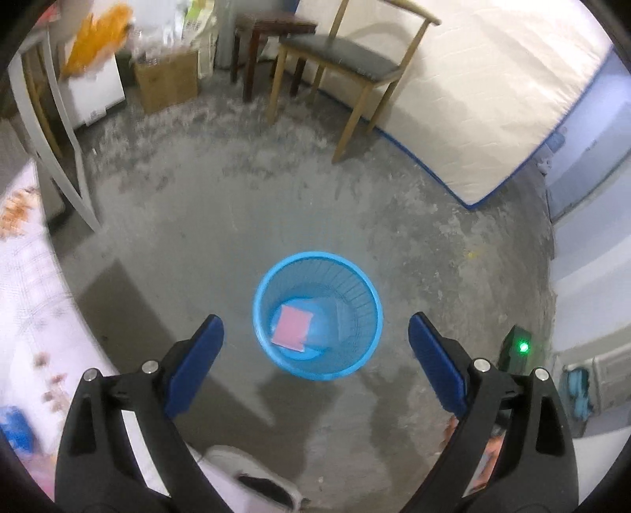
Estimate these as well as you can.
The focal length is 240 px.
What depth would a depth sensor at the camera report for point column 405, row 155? It's about 108.8 centimetres away.
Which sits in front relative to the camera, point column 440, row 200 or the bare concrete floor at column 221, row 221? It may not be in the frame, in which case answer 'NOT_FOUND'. I'd say the bare concrete floor at column 221, row 221.
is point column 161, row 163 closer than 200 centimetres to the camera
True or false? True
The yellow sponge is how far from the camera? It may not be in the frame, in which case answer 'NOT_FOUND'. NOT_FOUND
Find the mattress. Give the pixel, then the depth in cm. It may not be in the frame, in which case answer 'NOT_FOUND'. column 473, row 99, 70.2 centimetres
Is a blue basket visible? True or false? True
